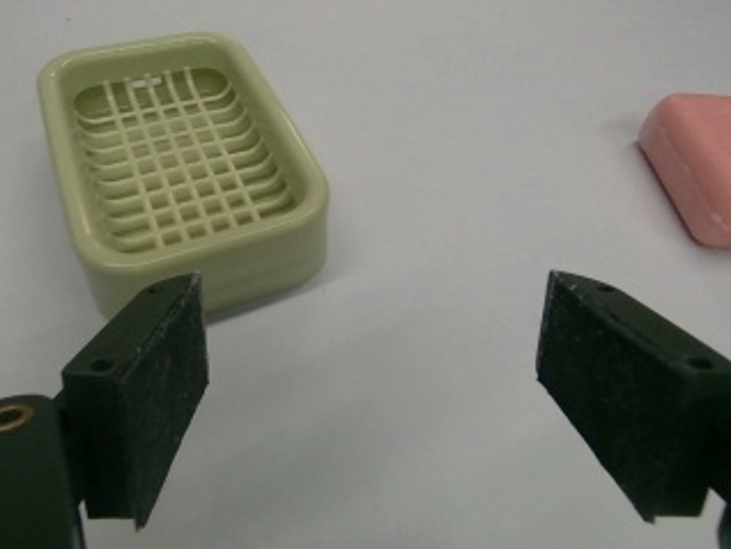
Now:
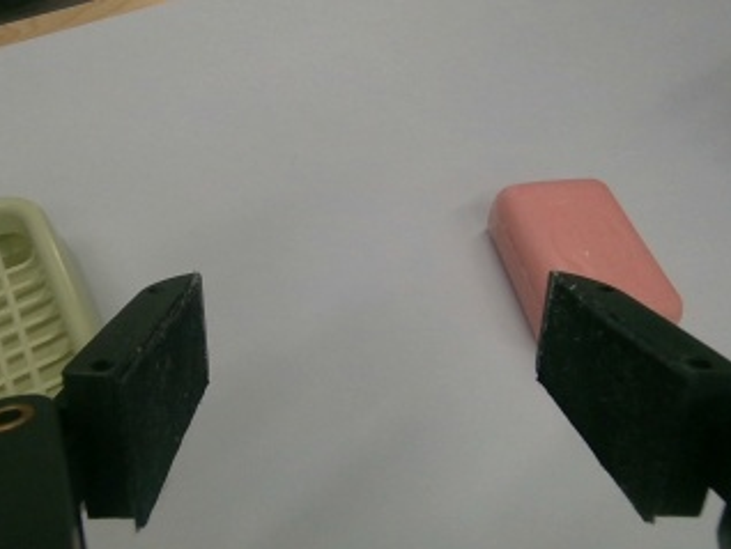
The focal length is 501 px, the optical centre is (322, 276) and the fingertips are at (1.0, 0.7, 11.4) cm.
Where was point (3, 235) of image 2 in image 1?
[201, 70]
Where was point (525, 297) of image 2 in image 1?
[686, 198]
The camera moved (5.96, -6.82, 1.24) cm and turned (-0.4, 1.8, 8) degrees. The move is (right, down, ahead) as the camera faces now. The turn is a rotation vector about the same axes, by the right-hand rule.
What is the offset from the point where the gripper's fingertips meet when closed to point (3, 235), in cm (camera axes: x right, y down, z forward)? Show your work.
Match in image 1: (201, 70)
Lens distortion: small
With the camera's turn undone = (201, 70) rotated by (0.4, -1.8, -8) degrees = (156, 84)
Disparity in x = 156 - 3 = 153 px
Pixels from centre = 156 - 322 = -166 px
Depth = (focal length × move right - pixels from centre × move ahead) / disparity = (501 × 5.96 - (-166) × 1.24) / 153 = (2985.96 - (-205.84)) / 153 = 3191.8 / 153 = 20.9 cm
Right of the camera = (x - centre x) × depth / focal length = (3 - 322) × 20.9 / 501 = -13.3 cm
Down from the camera = (y - centre y) × depth / focal length = (235 - 276) × 20.9 / 501 = -1.7 cm
From the fingertips = (right, down, depth) - fingertips = (-13.3, -1.7, 20.9) - (1.0, 0.7, 11.4) = (-14.3, -2.4, 9.5) cm
Between the fingers? no
